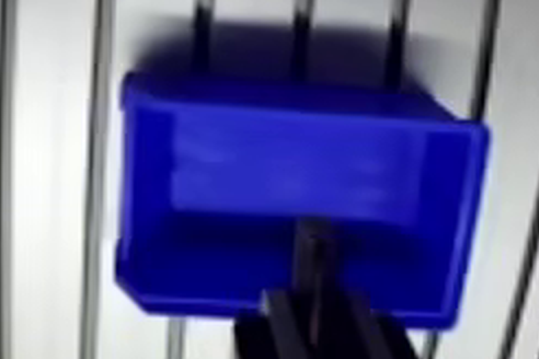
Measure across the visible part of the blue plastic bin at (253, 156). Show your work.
True span ≈ 17.0 cm
Edges: (124, 192), (476, 212)
Span in pixels = √((476 − 124)² + (212 − 192)²) = 353 px
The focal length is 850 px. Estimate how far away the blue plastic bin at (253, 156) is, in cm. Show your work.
Depth = focal length × true span ÷ span in pixels = 850 × 17.0 ÷ 353 = 40.9 cm
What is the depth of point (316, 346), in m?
0.16
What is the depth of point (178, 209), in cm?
45.0
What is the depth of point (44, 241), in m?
0.46
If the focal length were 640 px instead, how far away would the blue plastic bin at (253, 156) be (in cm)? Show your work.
Depth = focal length × true span ÷ span in pixels = 640 × 17.0 ÷ 353 = 30.8 cm
